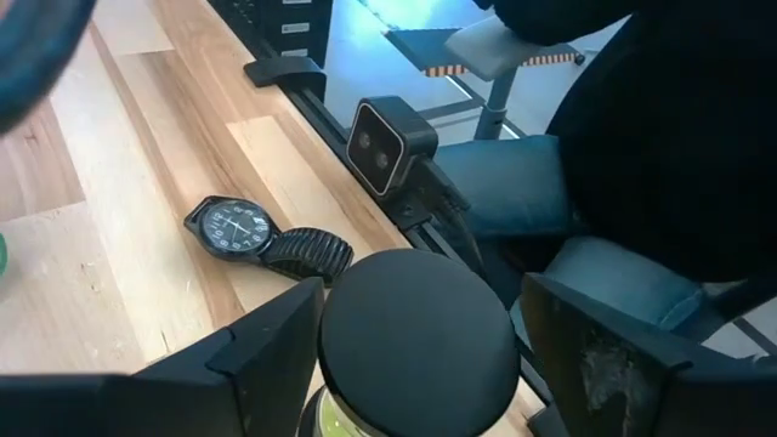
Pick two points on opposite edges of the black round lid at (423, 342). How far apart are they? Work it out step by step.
True span ≈ 4.4 cm
Endpoints: (321, 342), (514, 342)
Apparent span = 514 − 321 = 193 px
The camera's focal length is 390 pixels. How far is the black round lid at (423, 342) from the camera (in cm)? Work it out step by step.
Depth = focal length × true span ÷ apparent span = 390 × 4.4 ÷ 193 = 8.9 cm
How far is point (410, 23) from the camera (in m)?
2.479
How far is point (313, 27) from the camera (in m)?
0.610
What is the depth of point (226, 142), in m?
0.253
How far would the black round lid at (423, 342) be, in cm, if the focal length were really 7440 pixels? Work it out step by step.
Depth = focal length × true span ÷ apparent span = 7440 × 4.4 ÷ 193 = 169.6 cm
